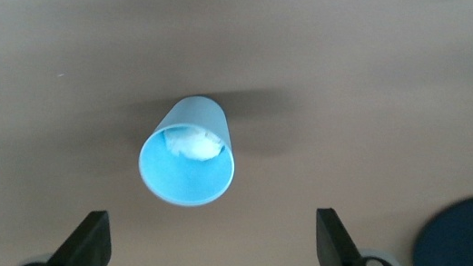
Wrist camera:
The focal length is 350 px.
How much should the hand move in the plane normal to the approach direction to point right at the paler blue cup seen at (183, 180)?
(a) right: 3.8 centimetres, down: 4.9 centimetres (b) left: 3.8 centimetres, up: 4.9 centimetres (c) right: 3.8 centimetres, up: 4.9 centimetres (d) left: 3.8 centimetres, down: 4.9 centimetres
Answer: d
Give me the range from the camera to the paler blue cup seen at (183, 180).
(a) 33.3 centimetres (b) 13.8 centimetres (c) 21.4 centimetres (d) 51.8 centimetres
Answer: a
